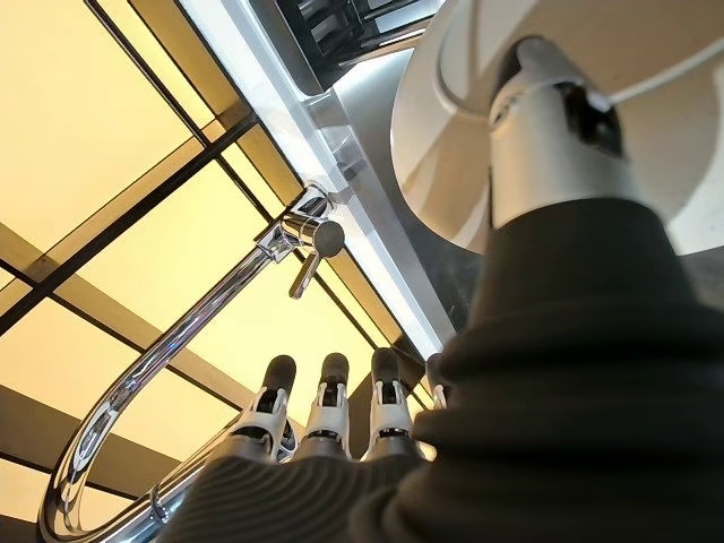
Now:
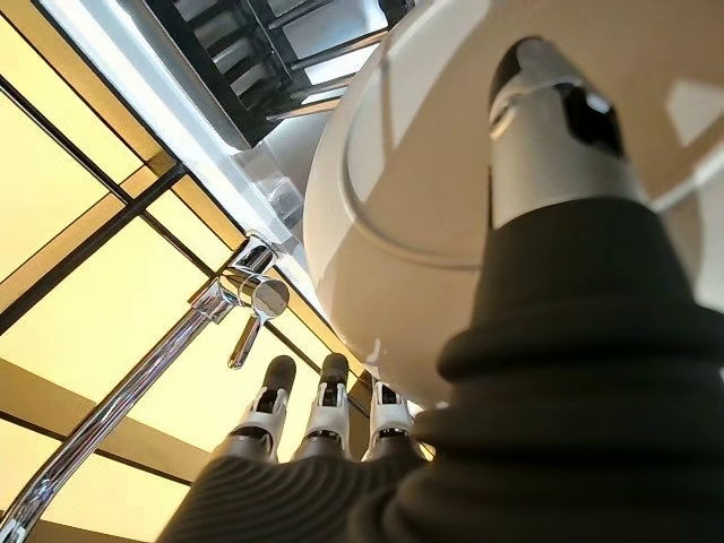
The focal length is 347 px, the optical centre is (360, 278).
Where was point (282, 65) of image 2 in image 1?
[356, 14]
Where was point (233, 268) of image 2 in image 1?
[293, 213]
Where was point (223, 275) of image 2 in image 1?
[284, 220]
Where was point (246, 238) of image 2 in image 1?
[303, 189]
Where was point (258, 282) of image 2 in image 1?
[317, 223]
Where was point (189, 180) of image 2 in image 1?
[259, 129]
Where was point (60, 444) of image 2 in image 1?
[138, 356]
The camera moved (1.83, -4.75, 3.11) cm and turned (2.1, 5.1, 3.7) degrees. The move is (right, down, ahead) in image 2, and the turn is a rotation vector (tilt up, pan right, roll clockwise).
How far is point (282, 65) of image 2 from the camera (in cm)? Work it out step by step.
Match in image 1: (356, 14)
Lens distortion: small
With the camera's turn undone = (356, 14) rotated by (-2.1, -5.1, -3.7) degrees = (309, 34)
Shift in y = 34 - 65 = -31 px
Pixels from centre = 34 - 278 = -244 px
Depth = (focal length * move down - pixels from centre * move ahead) / shift = (347 * (-4.75) - (-244) * 3.11) / (-31) = (-1648.25 - (-758.84)) / (-31) = -889.41 / (-31) = 28.7 cm
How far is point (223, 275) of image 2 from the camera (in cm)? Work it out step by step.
Match in image 1: (284, 220)
Lens distortion: small
With the camera's turn undone = (284, 220) rotated by (-2.1, -5.1, -3.7) degrees = (248, 238)
Shift in y = 238 - 275 = -37 px
Pixels from centre = 238 - 278 = -40 px
Depth = (focal length * move down - pixels from centre * move ahead) / shift = (347 * (-4.75) - (-40) * 3.11) / (-37) = (-1648.25 - (-124.4)) / (-37) = -1523.85 / (-37) = 41.2 cm
